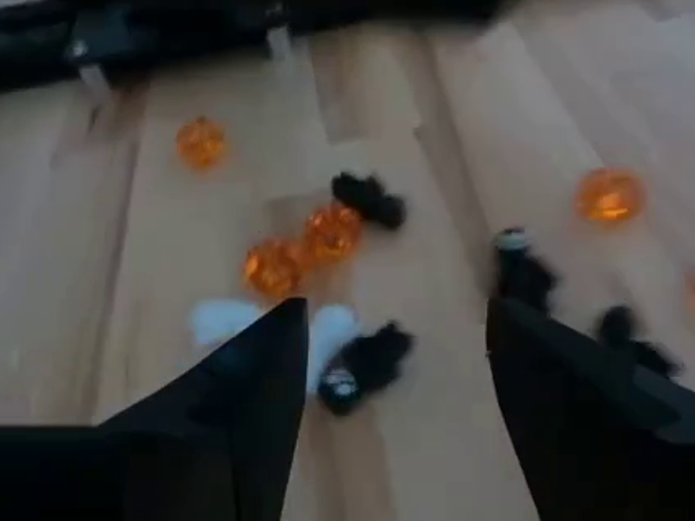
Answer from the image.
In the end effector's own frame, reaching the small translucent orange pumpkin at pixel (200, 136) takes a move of 7.8 cm left, 0.9 cm up and 14.9 cm forward.
